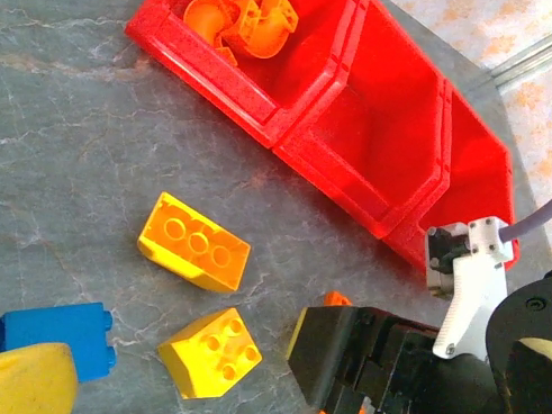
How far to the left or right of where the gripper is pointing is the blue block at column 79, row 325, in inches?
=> Just about 3.5 in to the left.
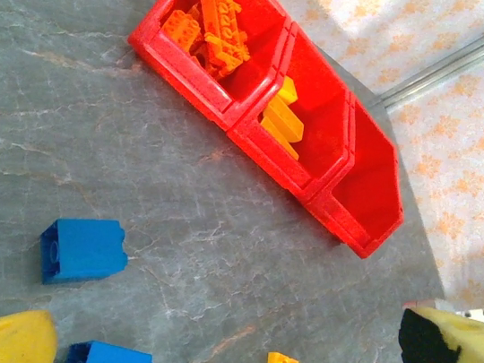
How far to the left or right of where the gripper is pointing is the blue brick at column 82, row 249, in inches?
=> Just about 3.2 in to the left.
